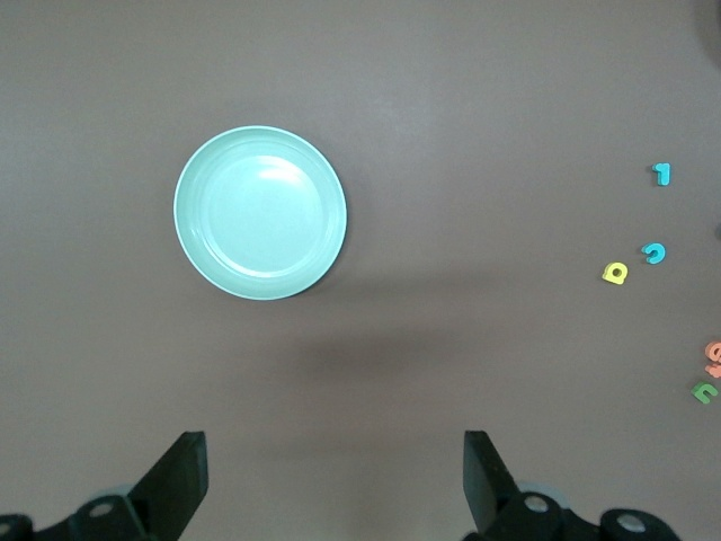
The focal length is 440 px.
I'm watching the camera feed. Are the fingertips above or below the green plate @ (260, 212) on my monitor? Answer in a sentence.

The fingertips appear below the green plate @ (260, 212) in the picture.

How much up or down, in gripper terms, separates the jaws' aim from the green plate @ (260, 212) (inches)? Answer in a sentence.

In the tool frame, the up-or-down offset from the tool line to the green plate @ (260, 212) is 4.1 inches up.

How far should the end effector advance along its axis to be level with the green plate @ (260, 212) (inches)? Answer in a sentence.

Looking down the gripper's axis, the fingertips are behind the green plate @ (260, 212) by 14.2 inches.

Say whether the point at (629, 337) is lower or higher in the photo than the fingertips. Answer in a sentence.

The point at (629, 337) is higher in the photo.

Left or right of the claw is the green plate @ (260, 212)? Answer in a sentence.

To line up with the green plate @ (260, 212), the gripper must shift left.

